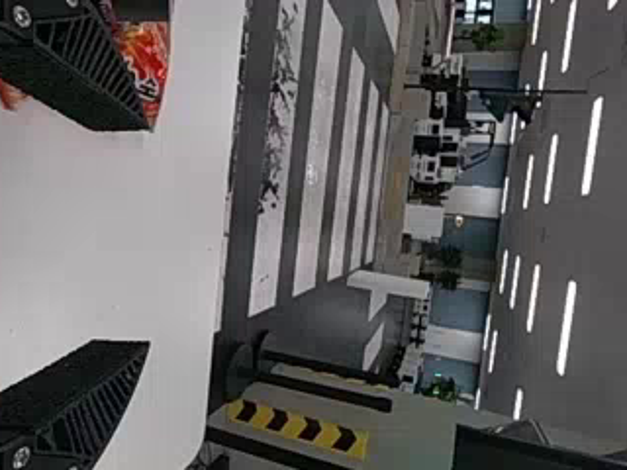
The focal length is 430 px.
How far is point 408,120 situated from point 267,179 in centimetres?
572.2

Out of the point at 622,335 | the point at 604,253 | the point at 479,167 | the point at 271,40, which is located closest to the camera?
the point at 271,40

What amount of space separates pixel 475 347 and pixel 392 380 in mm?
11614

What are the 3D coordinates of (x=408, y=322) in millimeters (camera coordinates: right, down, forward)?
(2913, 2692, 13258)

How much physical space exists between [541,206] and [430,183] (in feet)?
7.25

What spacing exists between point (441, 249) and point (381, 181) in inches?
306.51

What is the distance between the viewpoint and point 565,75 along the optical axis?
7675 mm

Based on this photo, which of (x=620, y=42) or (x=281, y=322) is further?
(x=620, y=42)

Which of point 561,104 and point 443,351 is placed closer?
point 561,104

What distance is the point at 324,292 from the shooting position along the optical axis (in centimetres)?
404.2

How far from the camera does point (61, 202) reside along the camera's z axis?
366 mm

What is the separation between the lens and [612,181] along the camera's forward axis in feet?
15.75

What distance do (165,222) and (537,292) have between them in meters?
8.35

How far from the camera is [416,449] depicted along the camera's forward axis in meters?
2.21

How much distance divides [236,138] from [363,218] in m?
3.41

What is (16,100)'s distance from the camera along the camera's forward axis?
315 mm

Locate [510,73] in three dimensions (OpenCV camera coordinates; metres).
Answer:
(5.851, -4.828, 12.804)

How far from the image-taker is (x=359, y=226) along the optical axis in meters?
5.25

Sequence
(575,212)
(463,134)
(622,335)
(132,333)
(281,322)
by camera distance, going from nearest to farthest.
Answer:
(132,333)
(281,322)
(622,335)
(575,212)
(463,134)

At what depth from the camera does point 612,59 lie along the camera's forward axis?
529.6 centimetres

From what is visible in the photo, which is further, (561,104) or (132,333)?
(561,104)

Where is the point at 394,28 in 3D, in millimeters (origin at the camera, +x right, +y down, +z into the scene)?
(1111, -2848, 5859)

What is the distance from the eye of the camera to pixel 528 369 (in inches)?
300.85
